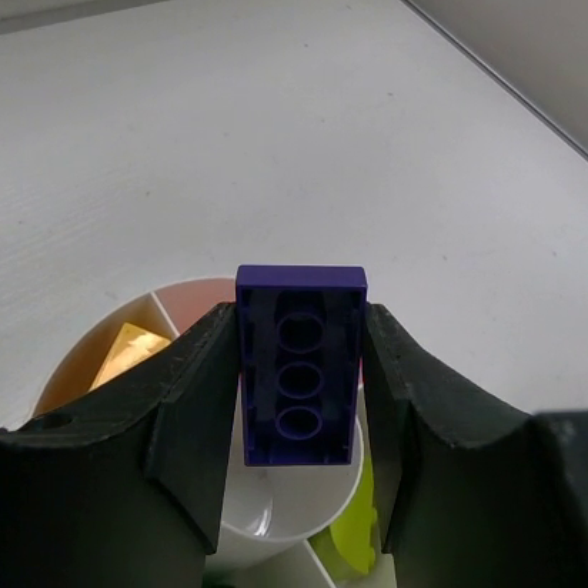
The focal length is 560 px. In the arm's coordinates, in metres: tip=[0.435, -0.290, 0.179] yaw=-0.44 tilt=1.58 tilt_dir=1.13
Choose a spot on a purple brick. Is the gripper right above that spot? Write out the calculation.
Purple brick: pixel (298, 311)
Going straight down, the gripper lands at: (299, 315)
Gap right in the picture ≈ -0.004 m
Gap up in the picture ≈ -0.010 m
Picture right, in the arm's axes = (cos(yaw), sin(yaw)) = (cos(-0.44), sin(-0.44)) = (0.905, -0.426)
Picture up, in the arm's axes = (-sin(yaw), cos(yaw)) = (0.426, 0.905)
Move = gap right × picture right + gap up × picture up = -0.004 × (0.905, -0.426) + (-0.010) × (0.426, 0.905) = (-0.008, -0.007) m
New position = tip + move = (0.435, -0.290) + (-0.008, -0.007) = (0.427, -0.297) m
Length of the move = √((-0.008)² + (-0.007)²) = 0.011 m
Lined up (within 0.02 m)? 0.011 < 0.02, so yes
